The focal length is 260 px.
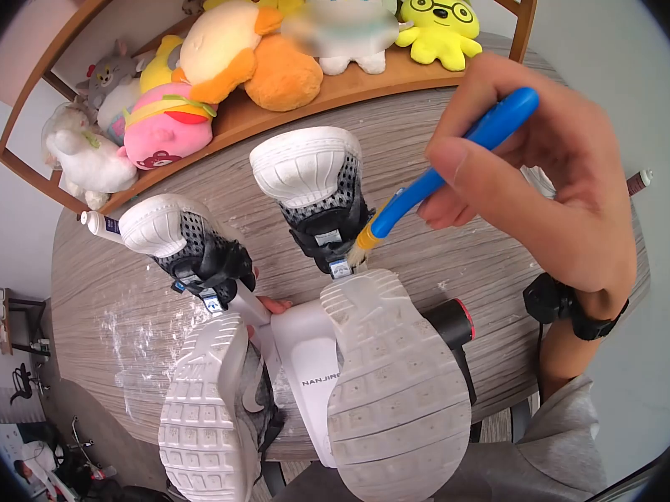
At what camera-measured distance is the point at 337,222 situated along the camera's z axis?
18.6 centimetres

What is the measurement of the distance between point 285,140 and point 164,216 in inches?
3.91

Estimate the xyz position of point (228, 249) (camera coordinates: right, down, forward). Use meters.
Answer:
(-0.096, -0.001, 0.218)

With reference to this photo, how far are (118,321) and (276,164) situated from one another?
21.72 inches

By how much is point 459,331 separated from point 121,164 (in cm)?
57.4

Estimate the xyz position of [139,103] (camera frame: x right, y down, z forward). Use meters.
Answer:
(-0.318, -0.238, 0.273)

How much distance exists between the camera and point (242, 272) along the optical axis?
0.802ft

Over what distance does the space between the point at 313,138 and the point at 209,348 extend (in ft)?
0.576

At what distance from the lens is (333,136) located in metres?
0.142

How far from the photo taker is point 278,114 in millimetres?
365

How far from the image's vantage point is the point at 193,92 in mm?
286

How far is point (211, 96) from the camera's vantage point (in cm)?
28.6

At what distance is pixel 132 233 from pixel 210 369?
0.116 m

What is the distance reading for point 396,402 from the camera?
0.369 ft

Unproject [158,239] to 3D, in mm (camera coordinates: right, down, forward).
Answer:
(-126, -8, 152)

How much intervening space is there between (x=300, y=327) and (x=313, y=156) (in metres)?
0.204

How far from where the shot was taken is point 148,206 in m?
0.141

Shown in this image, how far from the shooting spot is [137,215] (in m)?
0.137
